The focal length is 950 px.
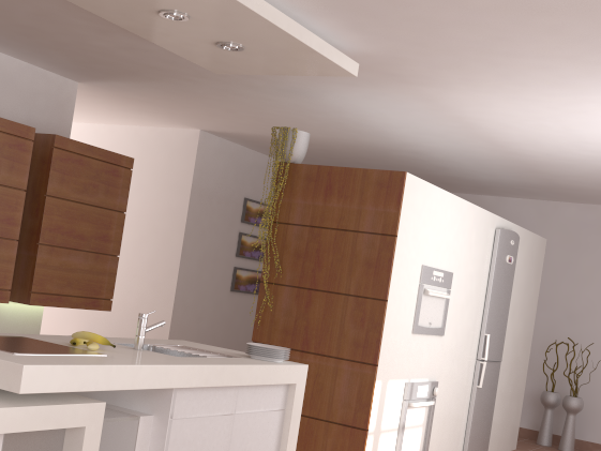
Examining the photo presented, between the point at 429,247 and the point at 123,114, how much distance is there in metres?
3.39

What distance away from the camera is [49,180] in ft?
21.4

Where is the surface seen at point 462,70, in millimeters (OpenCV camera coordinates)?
(873, -840, 5260)

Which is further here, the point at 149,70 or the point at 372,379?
the point at 149,70

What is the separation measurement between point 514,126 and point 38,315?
372cm

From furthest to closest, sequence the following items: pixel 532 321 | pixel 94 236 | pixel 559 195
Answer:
pixel 559 195, pixel 532 321, pixel 94 236

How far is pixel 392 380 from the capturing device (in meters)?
6.06

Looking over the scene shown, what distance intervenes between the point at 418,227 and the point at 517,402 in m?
3.38

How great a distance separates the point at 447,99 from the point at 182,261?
3502 mm

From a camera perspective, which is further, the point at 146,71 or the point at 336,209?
the point at 146,71

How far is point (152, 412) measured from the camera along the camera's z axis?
4.10 meters

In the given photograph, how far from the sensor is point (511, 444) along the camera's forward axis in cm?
883

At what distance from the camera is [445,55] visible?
16.4ft

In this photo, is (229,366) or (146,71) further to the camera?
(146,71)

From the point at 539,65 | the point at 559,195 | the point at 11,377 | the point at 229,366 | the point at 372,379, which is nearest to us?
the point at 11,377

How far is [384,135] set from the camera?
25.1 feet

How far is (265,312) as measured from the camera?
6.21 metres

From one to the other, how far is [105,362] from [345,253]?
2608 millimetres

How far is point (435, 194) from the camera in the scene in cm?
638

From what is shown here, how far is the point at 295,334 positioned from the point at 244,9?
2.54 metres

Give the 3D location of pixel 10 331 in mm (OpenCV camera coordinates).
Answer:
(-2127, 776, 6822)

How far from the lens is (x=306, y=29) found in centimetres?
460

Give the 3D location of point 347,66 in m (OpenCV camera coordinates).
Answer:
(0.24, -0.83, 5.03)
